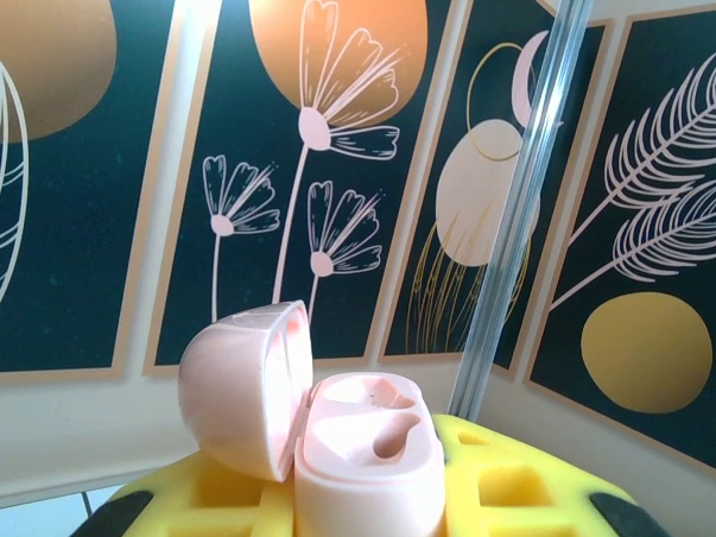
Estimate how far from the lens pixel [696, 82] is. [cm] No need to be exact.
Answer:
It's roughly 66 centimeters from the lens.
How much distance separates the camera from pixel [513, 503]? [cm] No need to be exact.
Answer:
It's about 8 centimeters away.
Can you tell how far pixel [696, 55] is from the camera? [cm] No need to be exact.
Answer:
67 centimeters, roughly.
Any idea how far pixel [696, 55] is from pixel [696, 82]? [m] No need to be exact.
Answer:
The distance is about 0.04 meters.
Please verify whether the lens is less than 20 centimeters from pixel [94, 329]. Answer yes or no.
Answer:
No.
